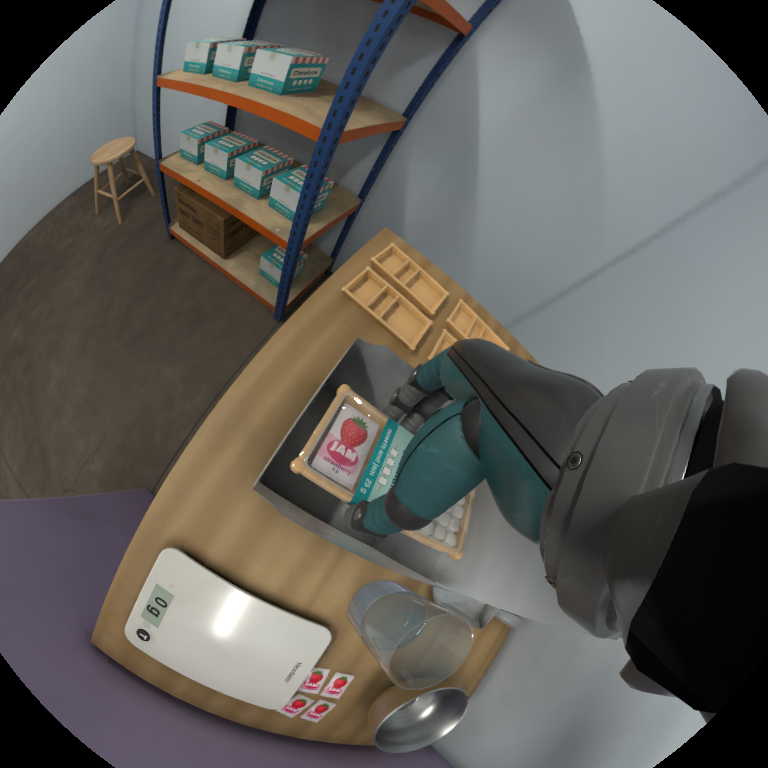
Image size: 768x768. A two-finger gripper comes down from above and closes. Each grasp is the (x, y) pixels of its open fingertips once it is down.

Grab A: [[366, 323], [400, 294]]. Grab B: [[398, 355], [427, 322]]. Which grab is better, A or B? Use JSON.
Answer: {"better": "A", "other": "off_balance"}

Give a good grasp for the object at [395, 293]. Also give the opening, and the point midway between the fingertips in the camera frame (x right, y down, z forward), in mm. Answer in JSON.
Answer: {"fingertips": [[360, 290], [402, 315]], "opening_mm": 76, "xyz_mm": [-3, -124, 420]}

